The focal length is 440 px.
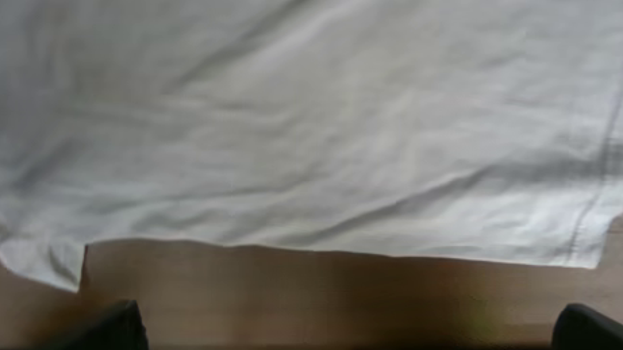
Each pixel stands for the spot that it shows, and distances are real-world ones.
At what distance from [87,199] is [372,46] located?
0.847ft

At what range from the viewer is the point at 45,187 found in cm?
36.8

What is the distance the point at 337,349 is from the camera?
1.259 feet

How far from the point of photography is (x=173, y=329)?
0.42 m

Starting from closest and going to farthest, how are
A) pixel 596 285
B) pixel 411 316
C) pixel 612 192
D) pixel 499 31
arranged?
1. pixel 499 31
2. pixel 612 192
3. pixel 596 285
4. pixel 411 316

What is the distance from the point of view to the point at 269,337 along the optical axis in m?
0.40

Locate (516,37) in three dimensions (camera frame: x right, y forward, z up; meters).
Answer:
(0.114, 0.232, 0.077)

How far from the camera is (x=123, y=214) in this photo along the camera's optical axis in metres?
0.36

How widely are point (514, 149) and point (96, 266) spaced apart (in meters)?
0.35

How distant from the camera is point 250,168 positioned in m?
0.32

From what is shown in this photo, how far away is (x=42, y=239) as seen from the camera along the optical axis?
399 millimetres

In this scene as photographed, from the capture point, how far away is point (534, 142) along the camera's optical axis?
258 millimetres

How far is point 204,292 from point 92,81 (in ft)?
0.62

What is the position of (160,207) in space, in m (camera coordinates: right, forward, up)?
(-0.116, 0.351, -0.025)

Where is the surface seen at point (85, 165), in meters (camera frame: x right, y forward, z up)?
(-0.170, 0.347, 0.007)

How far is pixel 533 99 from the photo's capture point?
0.807 feet

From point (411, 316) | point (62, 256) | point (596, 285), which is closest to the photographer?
point (596, 285)

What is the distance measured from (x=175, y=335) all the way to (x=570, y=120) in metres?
0.38

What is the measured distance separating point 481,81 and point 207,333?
0.32 metres

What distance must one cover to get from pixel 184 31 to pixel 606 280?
33.0 centimetres

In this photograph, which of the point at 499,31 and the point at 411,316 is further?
the point at 411,316

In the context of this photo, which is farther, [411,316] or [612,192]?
[411,316]

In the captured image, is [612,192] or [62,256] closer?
[612,192]
